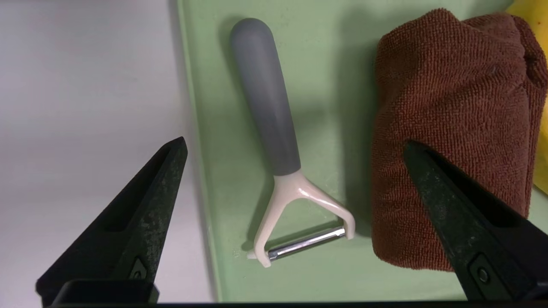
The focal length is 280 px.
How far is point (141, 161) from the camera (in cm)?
16.5
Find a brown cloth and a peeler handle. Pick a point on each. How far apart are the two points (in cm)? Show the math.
Brown cloth: pixel (461, 73), depth ≈ 11.9 cm
Peeler handle: pixel (251, 39), depth ≈ 13.9 cm
Difference in the image plane ≈ 9.6 cm
Depth difference = 13.9 − 11.9 = 2.0 cm
Distance = √(difference in the image plane² + depth difference²) = √(9.6² + 2.0²) = 9.8 cm
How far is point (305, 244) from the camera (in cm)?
18.1
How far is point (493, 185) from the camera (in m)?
0.13
